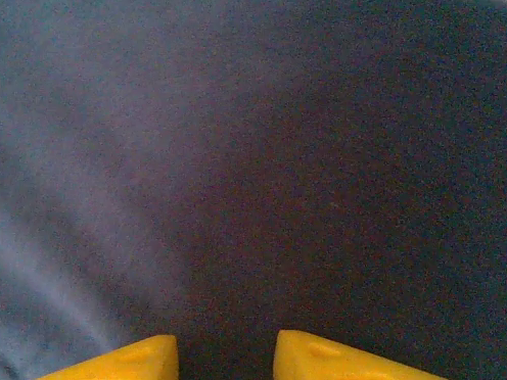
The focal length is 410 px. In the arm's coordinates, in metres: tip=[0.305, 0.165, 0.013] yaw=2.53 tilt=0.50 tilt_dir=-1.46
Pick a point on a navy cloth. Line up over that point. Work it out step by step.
Navy cloth: at (221, 153)
Spot straight below the gripper: (233, 348)
Error right in the picture: about -0.002 m
Error up in the picture: about 0.046 m
Picture right, in the arm's axes = (cos(yaw), sin(yaw)) = (cos(2.53), sin(2.53)) = (-0.819, 0.574)
Picture up, in the arm's axes = (-sin(yaw), cos(yaw)) = (-0.574, -0.819)
Move = error right * picture right + error up * picture up = -0.002 * (-0.819, 0.574) + 0.046 * (-0.574, -0.819) = (-0.025, -0.039) m
Goal = tip + move = (0.305, 0.165) + (-0.025, -0.039) = (0.280, 0.126) m
Distance to move = sqrt((-0.025)^2 + (-0.039)^2) = 0.046 m
Lined up before moving (within 0.02 m)? 0.046 >= 0.02, so no
